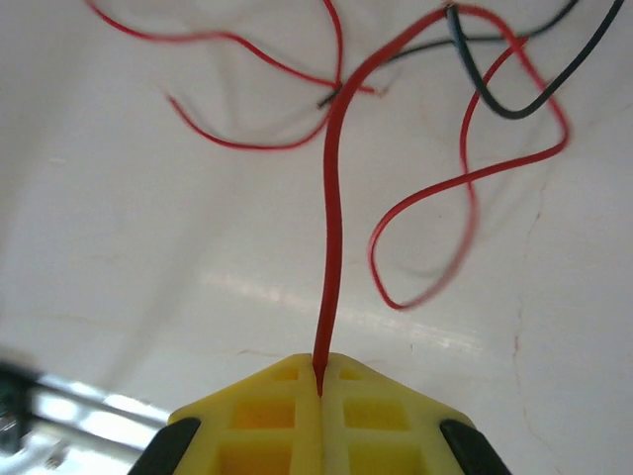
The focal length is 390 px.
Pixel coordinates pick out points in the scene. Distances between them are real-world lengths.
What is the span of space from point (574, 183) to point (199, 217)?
215 mm

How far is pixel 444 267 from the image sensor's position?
0.224 m

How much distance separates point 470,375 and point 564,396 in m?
0.054

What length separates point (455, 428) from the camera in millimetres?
61

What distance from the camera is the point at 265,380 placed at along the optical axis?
78 millimetres

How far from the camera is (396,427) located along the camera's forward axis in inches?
2.80

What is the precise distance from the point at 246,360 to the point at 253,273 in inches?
2.45

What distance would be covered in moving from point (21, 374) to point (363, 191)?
30.2cm

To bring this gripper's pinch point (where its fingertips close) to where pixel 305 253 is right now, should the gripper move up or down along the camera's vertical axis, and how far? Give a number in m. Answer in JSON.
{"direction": "up", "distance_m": 0.024}

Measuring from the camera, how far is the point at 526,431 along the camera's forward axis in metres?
0.235

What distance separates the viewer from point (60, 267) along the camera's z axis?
275mm

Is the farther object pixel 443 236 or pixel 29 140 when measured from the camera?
pixel 29 140

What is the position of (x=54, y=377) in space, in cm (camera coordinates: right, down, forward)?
(-20.1, 10.8, 29.8)

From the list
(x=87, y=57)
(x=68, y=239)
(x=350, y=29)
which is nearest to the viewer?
(x=350, y=29)

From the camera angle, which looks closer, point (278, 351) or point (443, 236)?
point (443, 236)

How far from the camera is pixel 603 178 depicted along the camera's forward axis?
0.200 meters

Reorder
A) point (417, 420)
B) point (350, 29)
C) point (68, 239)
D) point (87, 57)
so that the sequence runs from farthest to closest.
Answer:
point (68, 239) → point (87, 57) → point (350, 29) → point (417, 420)

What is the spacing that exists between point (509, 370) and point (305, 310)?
12.7 cm

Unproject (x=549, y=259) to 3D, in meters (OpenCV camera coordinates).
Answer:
(0.129, 0.012, 0.212)

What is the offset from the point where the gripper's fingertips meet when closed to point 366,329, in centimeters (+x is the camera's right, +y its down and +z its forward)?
(3.1, 2.3, 14.7)

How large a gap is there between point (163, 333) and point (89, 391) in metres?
0.086

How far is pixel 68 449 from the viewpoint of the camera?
310 mm

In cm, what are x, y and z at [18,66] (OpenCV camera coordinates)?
(-19.2, -11.1, 25.0)

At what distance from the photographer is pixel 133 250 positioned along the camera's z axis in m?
0.261

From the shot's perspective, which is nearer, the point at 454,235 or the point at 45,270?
the point at 454,235

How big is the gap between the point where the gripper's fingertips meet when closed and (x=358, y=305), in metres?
0.147

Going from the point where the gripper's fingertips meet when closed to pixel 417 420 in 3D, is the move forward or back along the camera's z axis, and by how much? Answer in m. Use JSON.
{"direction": "back", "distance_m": 0.030}
